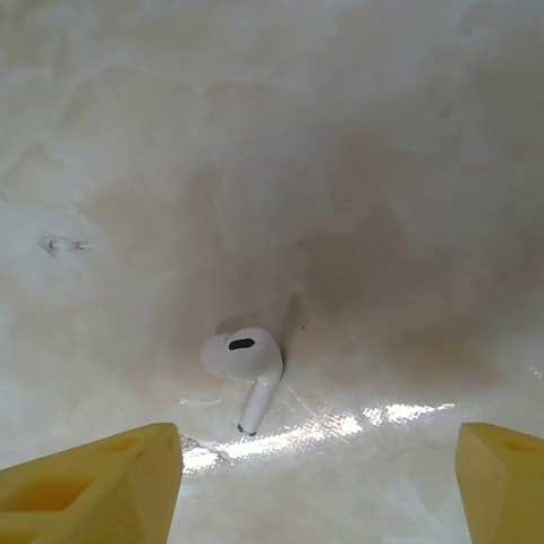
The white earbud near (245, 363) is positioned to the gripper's left.
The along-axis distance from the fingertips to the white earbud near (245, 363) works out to 4 centimetres.
